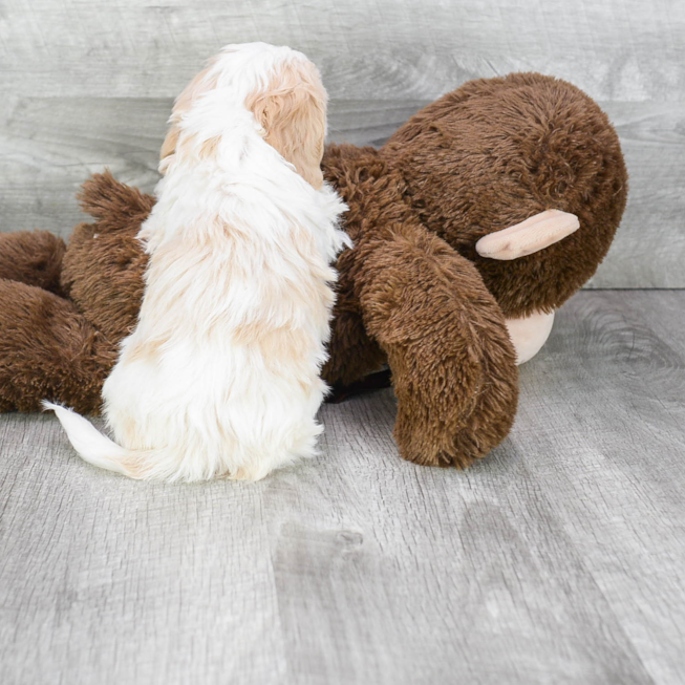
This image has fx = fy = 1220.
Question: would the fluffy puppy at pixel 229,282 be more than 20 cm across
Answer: No

